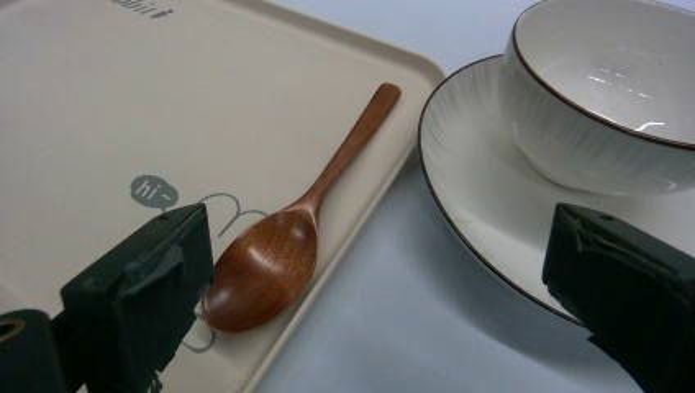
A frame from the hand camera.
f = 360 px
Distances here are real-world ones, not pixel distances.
The distance from point (484, 169) to point (459, 23) is 6.6 in.
From where the picture was taken, point (556, 347) is about 6.3 in away.
Relative to the camera, point (459, 23) sits at a depth of 12.1 in.
Going straight from point (428, 174) to point (556, 347) covers 3.8 in.
The distance between the lens and point (366, 149) is 8.7 in.
The range from the camera to point (436, 212) is 7.8 in.
Point (484, 169) sits deeper in the scene than point (428, 174), by 1.2 in.
